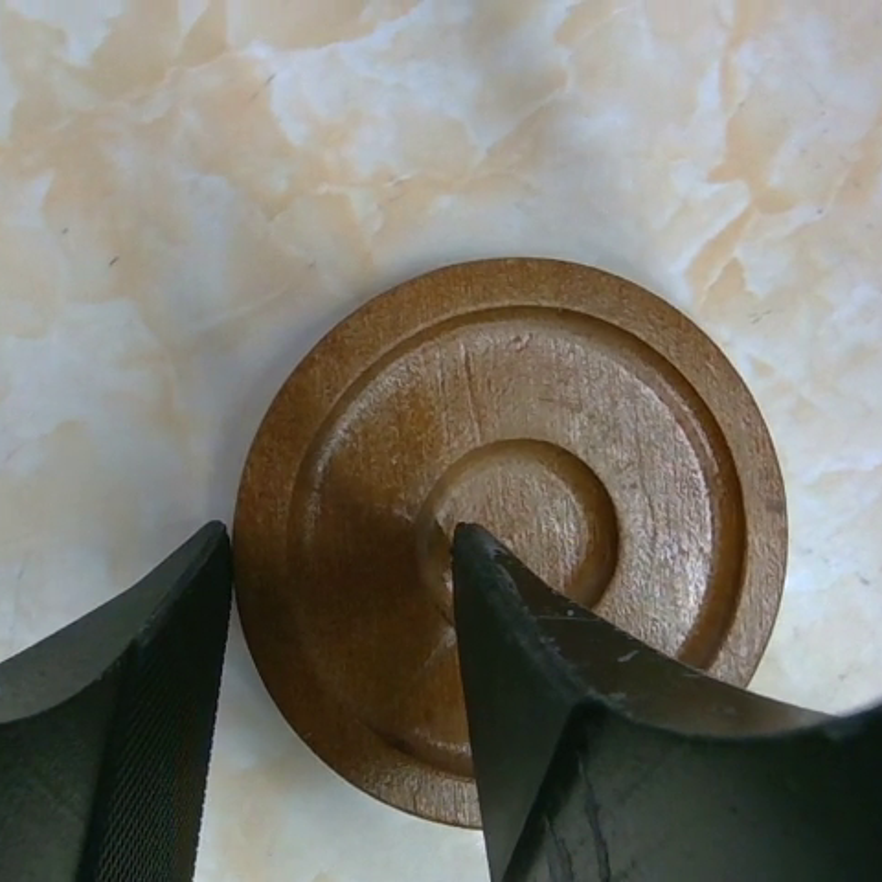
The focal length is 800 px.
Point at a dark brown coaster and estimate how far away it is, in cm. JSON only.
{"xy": [520, 403], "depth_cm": 15.6}
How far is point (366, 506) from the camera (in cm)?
15.4
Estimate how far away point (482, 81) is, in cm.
15.8
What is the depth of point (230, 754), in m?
0.15
